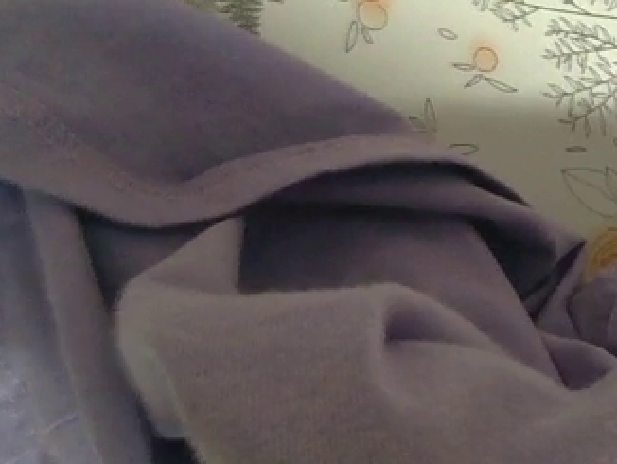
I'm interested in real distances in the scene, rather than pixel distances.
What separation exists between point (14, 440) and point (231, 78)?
0.324 ft

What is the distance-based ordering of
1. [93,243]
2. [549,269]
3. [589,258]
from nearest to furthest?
[93,243] → [549,269] → [589,258]

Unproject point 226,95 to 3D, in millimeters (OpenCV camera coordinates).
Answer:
(-20, -33, 186)

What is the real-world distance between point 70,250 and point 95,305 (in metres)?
0.01

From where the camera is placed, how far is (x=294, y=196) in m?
0.18

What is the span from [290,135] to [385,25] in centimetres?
5.8

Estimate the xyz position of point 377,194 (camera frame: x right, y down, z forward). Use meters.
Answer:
(0.018, -0.010, 0.185)

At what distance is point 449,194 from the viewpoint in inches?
7.40

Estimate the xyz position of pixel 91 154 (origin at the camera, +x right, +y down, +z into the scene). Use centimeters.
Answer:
(-4.9, -1.8, 17.8)

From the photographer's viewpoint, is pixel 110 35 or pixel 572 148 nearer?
pixel 110 35

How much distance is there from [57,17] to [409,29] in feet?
0.33

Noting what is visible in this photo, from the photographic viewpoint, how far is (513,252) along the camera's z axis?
0.20m

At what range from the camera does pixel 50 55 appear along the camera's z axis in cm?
18.0

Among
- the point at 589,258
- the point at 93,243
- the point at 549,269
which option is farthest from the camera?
the point at 589,258

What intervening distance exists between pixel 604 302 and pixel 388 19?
0.11 meters

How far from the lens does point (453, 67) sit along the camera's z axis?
227 millimetres

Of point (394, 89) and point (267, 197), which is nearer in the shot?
point (267, 197)

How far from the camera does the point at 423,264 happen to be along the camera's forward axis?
0.18 m

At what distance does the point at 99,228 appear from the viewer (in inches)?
6.98

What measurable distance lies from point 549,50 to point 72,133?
150mm

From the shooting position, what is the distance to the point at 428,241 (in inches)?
7.43

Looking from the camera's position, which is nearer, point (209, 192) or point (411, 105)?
point (209, 192)

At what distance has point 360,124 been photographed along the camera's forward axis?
19.3 cm
